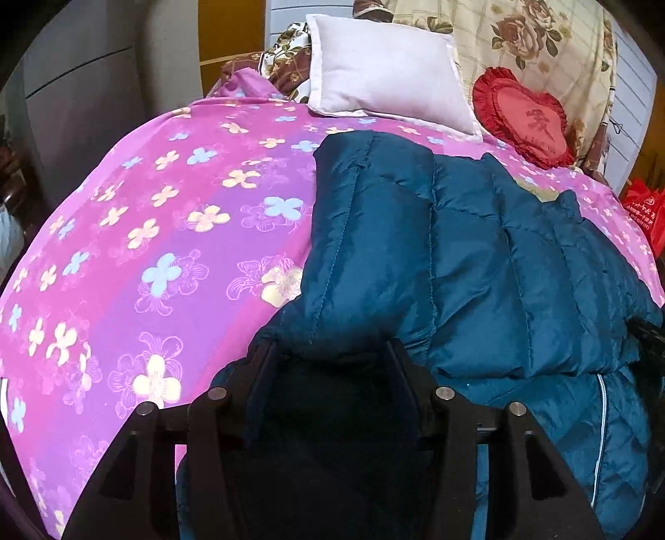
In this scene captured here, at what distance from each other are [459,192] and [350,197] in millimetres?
96

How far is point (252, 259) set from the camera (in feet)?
0.60

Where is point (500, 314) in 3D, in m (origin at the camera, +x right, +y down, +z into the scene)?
(0.089, 0.019, 0.114)

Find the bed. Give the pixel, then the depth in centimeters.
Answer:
(137, 232), 19.6 centimeters

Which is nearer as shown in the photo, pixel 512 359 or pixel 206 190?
pixel 512 359

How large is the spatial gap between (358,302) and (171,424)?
0.294 ft

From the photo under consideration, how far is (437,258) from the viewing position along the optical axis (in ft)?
0.44

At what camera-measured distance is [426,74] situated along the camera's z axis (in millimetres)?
414

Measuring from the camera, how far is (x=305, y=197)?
0.23 metres

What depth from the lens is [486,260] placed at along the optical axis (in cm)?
13.5

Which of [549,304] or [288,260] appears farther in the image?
[288,260]

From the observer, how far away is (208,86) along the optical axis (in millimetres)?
805

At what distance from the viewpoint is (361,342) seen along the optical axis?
10.9 cm

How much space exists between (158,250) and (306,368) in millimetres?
167

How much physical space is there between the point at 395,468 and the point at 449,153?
0.43 metres

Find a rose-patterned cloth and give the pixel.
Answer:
[531,37]

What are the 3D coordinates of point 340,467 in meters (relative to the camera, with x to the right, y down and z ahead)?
(0.003, 0.079, 0.085)

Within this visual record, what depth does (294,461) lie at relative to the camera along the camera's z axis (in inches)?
3.42

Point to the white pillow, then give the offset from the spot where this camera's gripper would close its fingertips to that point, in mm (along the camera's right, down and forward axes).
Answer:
(390, 70), offset (125, -484, 274)

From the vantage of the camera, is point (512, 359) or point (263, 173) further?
point (263, 173)

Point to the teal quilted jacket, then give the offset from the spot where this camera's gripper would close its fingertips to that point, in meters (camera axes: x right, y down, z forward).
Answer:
(465, 266), offset (0.075, -0.042, 0.000)
